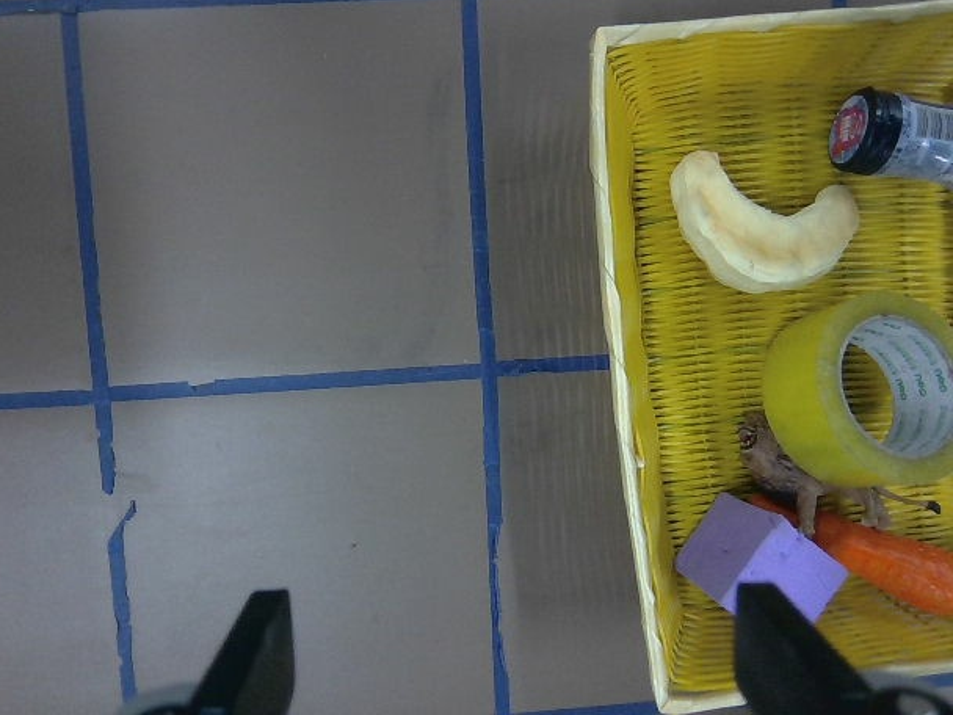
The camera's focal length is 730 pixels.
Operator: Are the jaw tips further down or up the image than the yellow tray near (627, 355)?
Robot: down
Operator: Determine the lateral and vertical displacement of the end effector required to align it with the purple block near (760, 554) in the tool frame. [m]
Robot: 0.16 m to the right, 0.09 m down
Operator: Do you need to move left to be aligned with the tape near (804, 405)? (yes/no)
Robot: no
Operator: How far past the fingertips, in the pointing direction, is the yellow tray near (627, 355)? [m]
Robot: 0.25 m
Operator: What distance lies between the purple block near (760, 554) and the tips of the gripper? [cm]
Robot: 30 cm
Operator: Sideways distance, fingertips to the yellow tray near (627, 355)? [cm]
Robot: 8 cm to the right
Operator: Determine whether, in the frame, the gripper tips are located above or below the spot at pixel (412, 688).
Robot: above
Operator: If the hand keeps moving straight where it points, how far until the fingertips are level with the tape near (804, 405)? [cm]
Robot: 25 cm
